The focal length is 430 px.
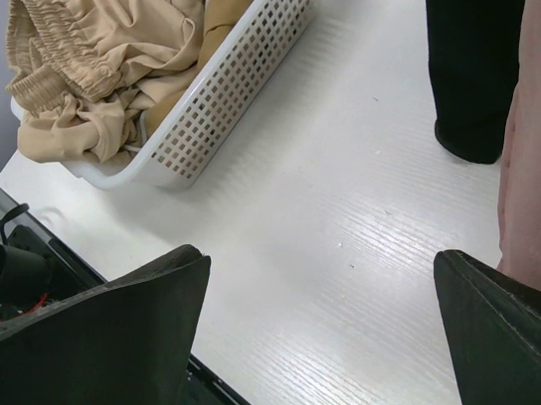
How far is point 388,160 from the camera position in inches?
15.28

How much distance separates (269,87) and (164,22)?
125 millimetres

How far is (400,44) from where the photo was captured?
1.402ft

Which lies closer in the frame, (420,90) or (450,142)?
(450,142)

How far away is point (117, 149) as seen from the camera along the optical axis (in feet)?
1.432

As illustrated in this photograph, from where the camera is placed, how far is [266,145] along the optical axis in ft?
1.524

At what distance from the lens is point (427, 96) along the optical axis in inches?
15.43

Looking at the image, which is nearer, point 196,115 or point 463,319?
point 463,319

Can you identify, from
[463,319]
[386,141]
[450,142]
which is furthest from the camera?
[386,141]

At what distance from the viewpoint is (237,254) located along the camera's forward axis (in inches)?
16.99

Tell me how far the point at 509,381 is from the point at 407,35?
0.414 metres

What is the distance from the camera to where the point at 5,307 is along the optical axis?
56.2cm

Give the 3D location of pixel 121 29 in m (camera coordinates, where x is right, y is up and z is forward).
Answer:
(-0.153, 0.182, 0.470)

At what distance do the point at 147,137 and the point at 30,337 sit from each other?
42.1cm

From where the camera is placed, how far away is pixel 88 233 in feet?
1.798

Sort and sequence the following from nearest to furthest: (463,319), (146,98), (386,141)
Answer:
1. (463,319)
2. (386,141)
3. (146,98)

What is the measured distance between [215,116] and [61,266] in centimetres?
26.4

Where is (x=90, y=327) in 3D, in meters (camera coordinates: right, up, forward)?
(-0.032, -0.023, 0.083)

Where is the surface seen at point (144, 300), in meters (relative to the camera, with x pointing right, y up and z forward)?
(-0.028, -0.022, 0.102)

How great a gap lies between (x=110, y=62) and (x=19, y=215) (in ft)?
0.956

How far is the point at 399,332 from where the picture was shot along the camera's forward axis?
1.084 feet

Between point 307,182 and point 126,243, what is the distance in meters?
0.227

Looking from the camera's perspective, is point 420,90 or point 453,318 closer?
point 453,318
